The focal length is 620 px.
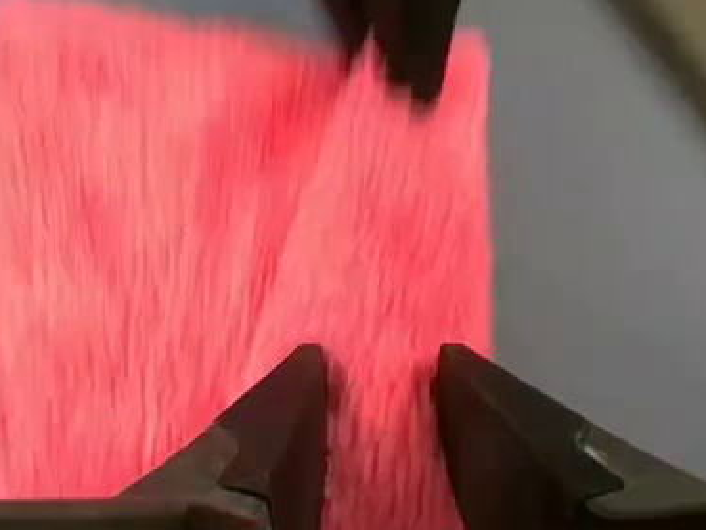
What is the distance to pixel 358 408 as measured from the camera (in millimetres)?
116

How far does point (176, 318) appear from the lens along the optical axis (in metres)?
0.131

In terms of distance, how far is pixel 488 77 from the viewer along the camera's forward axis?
160 millimetres

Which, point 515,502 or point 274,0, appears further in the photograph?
point 274,0

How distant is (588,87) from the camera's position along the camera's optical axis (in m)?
0.159

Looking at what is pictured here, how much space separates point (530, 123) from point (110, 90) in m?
0.105

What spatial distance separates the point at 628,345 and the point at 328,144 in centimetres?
7.9

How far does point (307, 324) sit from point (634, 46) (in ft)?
0.373

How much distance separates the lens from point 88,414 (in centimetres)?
12.3

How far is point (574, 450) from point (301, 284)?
0.072 m

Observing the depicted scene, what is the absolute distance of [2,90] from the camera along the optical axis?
149 millimetres

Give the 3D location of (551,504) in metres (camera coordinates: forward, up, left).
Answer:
(0.064, -0.025, -0.020)

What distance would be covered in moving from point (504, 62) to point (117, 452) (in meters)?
0.131

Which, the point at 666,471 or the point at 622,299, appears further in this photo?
the point at 622,299

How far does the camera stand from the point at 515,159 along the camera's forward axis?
0.151m

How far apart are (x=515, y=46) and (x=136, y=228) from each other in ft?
0.351

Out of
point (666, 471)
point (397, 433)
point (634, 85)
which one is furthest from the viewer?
point (634, 85)

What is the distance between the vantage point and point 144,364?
0.127m

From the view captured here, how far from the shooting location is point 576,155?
0.497ft

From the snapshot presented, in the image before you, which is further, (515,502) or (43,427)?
(43,427)

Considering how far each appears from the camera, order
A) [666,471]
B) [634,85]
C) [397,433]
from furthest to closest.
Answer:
[634,85], [397,433], [666,471]

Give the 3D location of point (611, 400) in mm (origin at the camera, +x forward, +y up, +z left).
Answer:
(128, -28, -52)

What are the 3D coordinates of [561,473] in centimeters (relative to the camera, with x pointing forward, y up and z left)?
(6.4, -2.1, -2.1)
